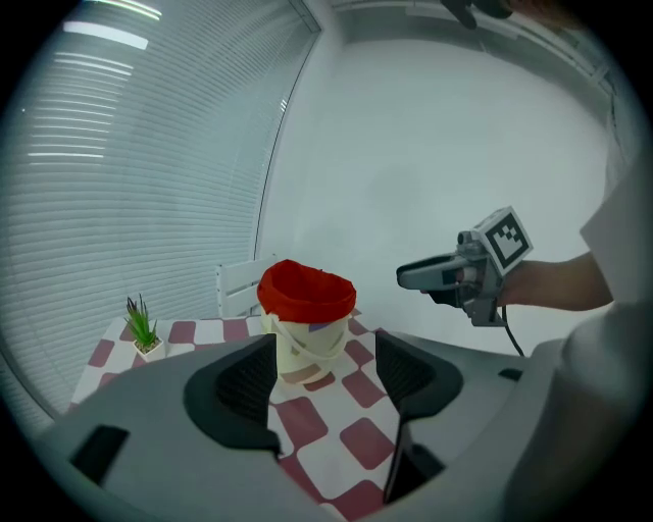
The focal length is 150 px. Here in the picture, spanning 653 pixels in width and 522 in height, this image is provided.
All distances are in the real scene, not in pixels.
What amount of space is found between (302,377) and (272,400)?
6.9 cm

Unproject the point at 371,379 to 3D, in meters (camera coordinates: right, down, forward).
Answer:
(0.102, 0.272, 0.296)

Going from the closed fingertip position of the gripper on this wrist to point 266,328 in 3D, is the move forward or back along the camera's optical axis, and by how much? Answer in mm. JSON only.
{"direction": "forward", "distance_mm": 140}

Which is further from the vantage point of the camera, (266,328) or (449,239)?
(449,239)

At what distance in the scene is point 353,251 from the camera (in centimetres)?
83.3

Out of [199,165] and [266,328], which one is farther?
[199,165]

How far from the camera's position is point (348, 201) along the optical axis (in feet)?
2.634

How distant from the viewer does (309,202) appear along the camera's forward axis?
0.898 meters

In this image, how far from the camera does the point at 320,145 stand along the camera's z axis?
0.810 m

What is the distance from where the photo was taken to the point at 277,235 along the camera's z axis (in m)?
0.812

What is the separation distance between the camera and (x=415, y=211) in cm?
67.3

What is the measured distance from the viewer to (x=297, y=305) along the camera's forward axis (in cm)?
21.3

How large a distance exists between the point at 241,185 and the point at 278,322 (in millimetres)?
606

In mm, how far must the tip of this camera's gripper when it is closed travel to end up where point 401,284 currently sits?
146

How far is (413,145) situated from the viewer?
2.006ft

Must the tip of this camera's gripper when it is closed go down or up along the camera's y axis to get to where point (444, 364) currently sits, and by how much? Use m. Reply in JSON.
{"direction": "up", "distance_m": 0.017}

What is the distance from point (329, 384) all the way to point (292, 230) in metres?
0.823

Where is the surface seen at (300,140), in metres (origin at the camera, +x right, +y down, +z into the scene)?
(-0.149, -0.671, 0.710)

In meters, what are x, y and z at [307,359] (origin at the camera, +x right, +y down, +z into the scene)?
(-0.035, 0.170, 0.240)

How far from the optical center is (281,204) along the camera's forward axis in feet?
2.510

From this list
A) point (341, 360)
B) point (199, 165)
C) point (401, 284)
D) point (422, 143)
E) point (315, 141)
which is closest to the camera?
point (401, 284)

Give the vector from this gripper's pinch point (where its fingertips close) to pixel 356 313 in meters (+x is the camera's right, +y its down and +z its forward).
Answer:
(0.107, 0.152, 0.477)

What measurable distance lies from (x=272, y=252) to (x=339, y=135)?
0.791 meters

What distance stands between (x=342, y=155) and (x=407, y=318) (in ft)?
3.227

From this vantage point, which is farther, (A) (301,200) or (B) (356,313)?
(A) (301,200)

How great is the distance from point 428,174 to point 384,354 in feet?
2.798

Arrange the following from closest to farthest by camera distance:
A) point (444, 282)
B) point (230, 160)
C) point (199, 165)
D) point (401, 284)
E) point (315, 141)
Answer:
1. point (444, 282)
2. point (401, 284)
3. point (199, 165)
4. point (230, 160)
5. point (315, 141)
